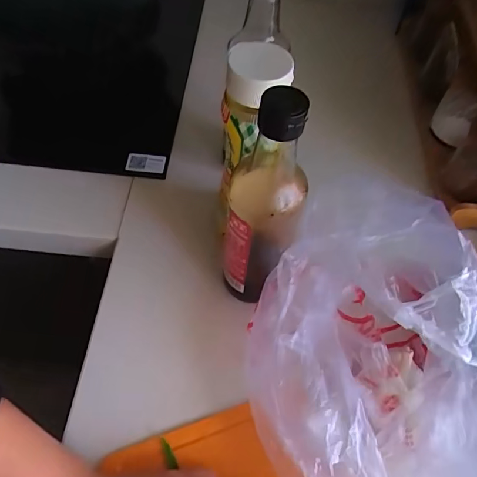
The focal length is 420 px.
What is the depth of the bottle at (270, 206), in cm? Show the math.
Opposite edges: (299, 89), (235, 297)
Actual span ≈ 18.6 cm
Apparent span = √((299 - 235)² + (297 - 89)²) = 218 px
Depth = focal length × actual span / apparent span = 420 × 18.6 / 218 = 35.8 cm
